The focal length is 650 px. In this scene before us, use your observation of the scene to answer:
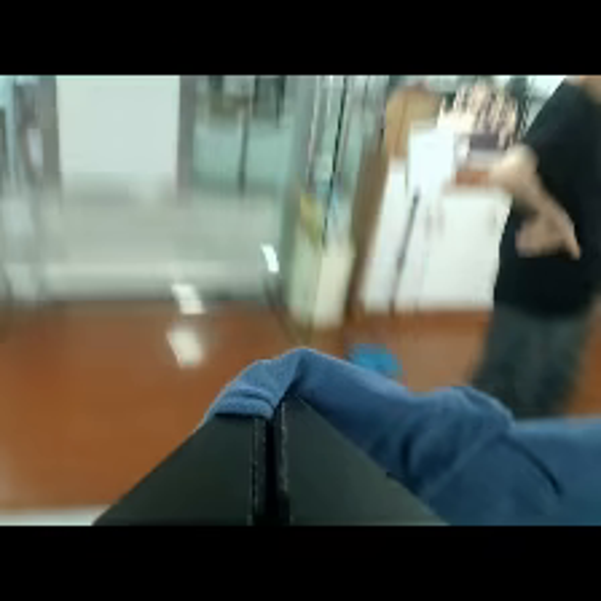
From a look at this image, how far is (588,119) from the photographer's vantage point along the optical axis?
119.5 cm

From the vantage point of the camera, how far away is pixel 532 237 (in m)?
1.30

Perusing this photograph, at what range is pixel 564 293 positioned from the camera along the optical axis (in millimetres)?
1325

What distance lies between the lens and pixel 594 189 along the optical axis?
4.018ft

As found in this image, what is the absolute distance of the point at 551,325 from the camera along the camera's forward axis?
1376 mm

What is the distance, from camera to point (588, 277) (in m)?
1.30

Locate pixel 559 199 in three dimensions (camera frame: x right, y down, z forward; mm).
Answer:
(542, -216, 1250)

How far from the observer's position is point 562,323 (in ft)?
4.49

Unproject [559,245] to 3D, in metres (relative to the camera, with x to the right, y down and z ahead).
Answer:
(0.553, -0.130, 1.276)

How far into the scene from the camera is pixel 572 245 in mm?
1263

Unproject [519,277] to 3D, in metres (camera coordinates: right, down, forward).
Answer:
(0.507, -0.071, 1.366)

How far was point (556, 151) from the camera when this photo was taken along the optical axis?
1.22m
